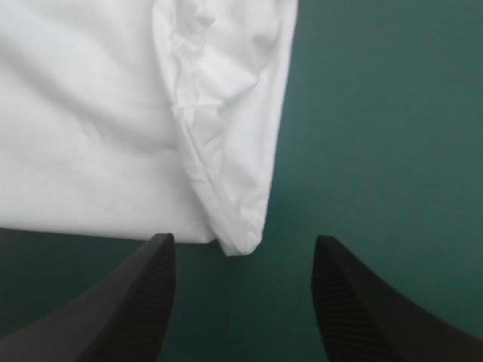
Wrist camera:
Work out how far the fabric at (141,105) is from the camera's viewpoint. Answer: 0.220 m
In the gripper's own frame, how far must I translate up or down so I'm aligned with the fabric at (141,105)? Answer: 0.028 m up
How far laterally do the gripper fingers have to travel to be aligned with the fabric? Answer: 0.060 m to the left
